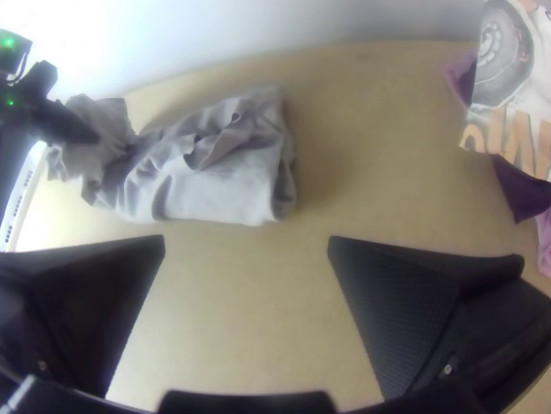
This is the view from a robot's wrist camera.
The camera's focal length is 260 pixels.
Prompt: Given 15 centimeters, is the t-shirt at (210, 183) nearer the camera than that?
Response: Nope.

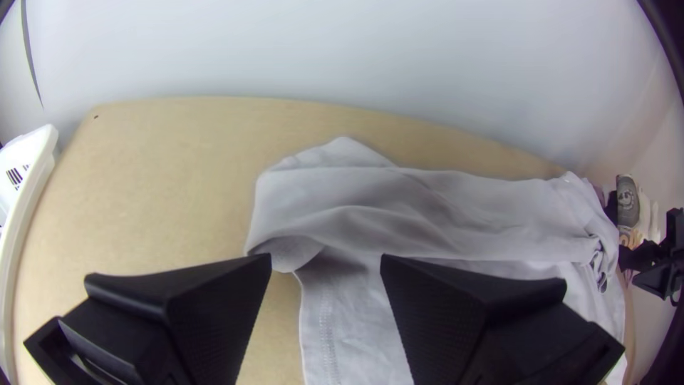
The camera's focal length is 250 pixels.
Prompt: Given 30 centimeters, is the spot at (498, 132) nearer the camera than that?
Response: Nope.

